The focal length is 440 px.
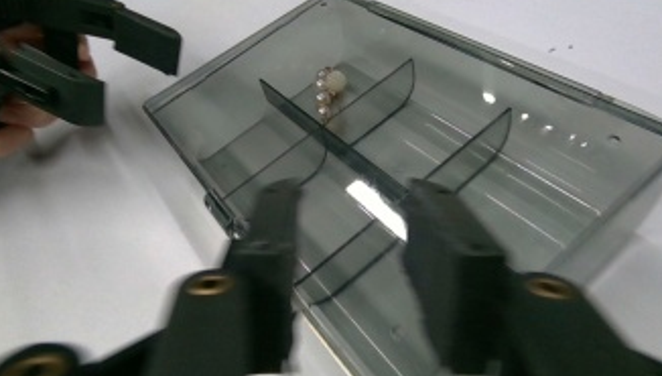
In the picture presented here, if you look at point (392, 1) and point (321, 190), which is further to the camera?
point (392, 1)

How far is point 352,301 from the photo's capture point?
7.08 inches

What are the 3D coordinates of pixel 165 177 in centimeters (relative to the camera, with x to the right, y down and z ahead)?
(-9.8, -0.6, 25.6)

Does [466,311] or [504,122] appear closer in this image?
[466,311]

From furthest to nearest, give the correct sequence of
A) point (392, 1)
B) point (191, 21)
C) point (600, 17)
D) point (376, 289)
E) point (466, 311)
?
point (191, 21) → point (392, 1) → point (600, 17) → point (376, 289) → point (466, 311)

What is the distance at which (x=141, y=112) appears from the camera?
305mm

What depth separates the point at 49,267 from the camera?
23.5 cm

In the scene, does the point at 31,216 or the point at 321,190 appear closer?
the point at 321,190

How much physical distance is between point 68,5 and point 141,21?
0.04m

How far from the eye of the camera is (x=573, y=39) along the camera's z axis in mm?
242

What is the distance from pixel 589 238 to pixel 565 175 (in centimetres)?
6.8

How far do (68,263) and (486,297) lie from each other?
235 mm

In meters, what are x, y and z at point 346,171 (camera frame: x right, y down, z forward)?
(0.007, -0.008, 0.218)

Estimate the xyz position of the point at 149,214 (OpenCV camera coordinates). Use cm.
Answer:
(-10.2, 1.5, 24.1)

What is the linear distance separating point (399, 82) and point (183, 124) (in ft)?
0.37

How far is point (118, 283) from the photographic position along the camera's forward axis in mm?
217

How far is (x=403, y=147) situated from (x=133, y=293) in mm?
151

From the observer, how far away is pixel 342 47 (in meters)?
0.27

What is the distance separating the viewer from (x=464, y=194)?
0.20m

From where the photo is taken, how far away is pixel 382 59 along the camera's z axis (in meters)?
0.25

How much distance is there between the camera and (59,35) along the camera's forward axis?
242 millimetres

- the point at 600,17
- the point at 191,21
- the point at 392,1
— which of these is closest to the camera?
the point at 600,17

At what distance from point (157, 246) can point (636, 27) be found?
0.28m
